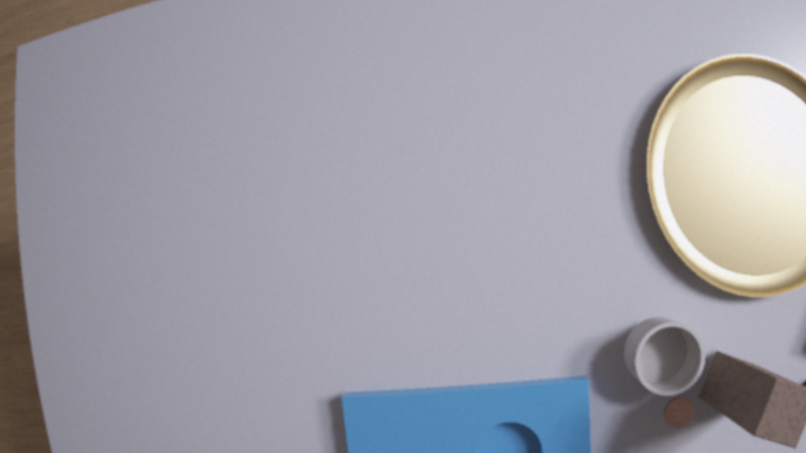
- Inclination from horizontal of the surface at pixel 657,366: 0 degrees
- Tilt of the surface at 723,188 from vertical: 90 degrees
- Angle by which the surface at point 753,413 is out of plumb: 1 degree
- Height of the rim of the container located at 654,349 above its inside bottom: 2.5 cm
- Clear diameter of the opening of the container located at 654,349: 4.0 cm
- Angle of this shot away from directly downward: 7 degrees
